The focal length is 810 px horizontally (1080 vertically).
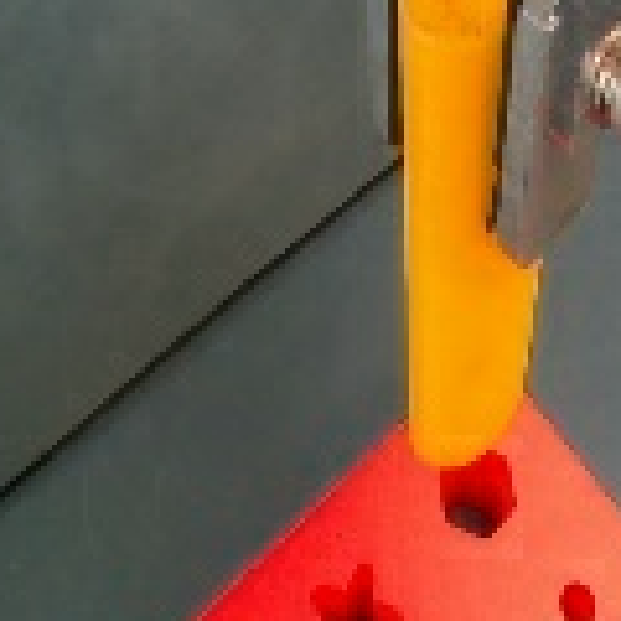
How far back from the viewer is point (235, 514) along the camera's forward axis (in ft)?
1.355

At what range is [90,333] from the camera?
43.3 centimetres

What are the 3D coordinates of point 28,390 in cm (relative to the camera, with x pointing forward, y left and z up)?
(42.3, 13.7, -3.0)

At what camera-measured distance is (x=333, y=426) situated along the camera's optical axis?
0.430 metres

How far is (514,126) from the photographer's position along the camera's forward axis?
0.115 metres

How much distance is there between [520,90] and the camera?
0.371 ft

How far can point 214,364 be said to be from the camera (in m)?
0.453

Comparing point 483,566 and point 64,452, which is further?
point 64,452

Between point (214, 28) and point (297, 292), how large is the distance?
0.117 m

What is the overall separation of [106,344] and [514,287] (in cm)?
31.7

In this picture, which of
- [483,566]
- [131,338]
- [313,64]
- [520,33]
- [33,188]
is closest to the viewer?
[520,33]

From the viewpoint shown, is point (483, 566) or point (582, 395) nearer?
point (483, 566)

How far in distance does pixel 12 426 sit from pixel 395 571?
7.96 inches

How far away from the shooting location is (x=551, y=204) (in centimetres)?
12.7

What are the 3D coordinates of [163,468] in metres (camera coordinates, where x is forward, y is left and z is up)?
(0.428, 0.074, -0.061)

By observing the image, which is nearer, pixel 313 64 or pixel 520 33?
pixel 520 33

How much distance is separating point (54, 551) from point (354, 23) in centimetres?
27.0

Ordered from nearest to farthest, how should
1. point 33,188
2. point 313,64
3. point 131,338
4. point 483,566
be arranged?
point 483,566 < point 33,188 < point 131,338 < point 313,64

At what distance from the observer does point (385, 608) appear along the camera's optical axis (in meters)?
0.336

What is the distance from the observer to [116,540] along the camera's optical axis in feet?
1.352

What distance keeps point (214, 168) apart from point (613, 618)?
26.8 cm

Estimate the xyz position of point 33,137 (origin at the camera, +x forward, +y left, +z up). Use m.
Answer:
(0.413, 0.132, 0.063)

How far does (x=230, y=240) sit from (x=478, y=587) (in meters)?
0.206
